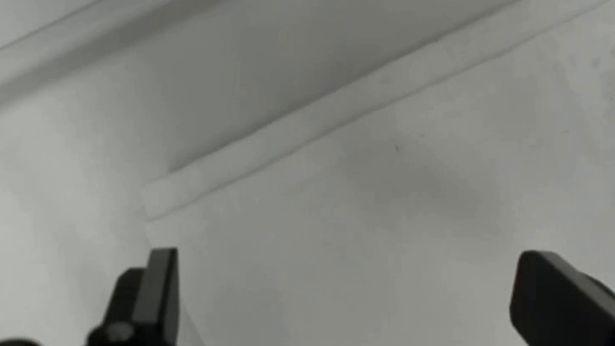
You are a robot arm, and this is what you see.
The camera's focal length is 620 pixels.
As far as I can tell, the spot at pixel <549, 163> is 26 cm from the camera.
Between the towel @ <410, 181> and the spot at pixel <549, 163>, the distance is 5 cm.
The towel @ <410, 181> is at a depth of 26 cm.
Measured from the camera, the spot at pixel <148, 180> is 25 cm away.
Looking through the camera, the spot at pixel <409, 304> is about 26 cm away.
